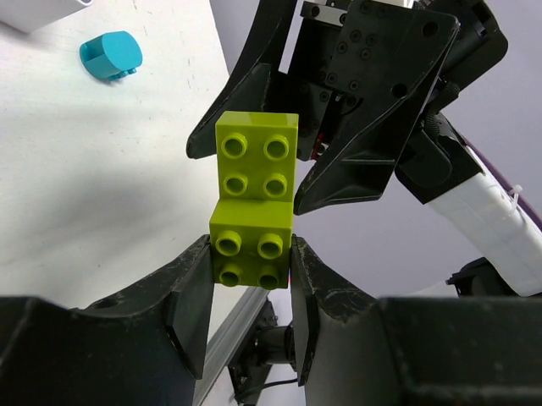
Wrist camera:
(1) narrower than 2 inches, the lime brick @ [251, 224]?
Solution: Yep.
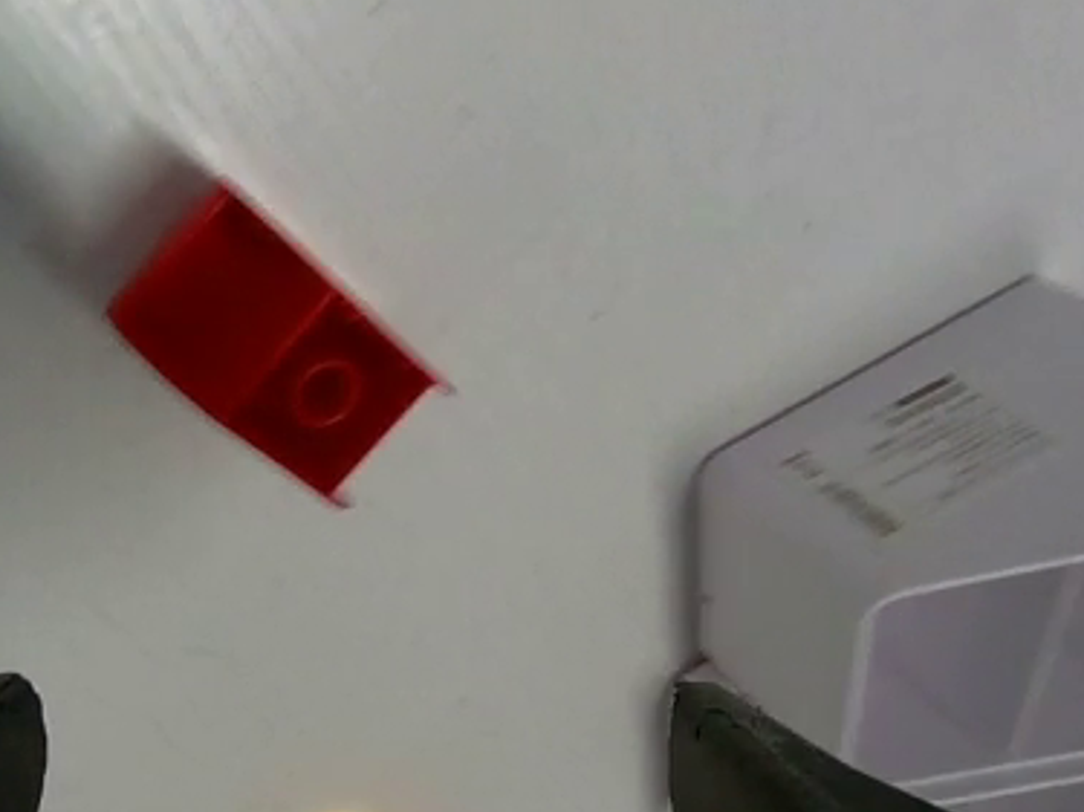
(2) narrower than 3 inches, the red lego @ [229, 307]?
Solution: Yep.
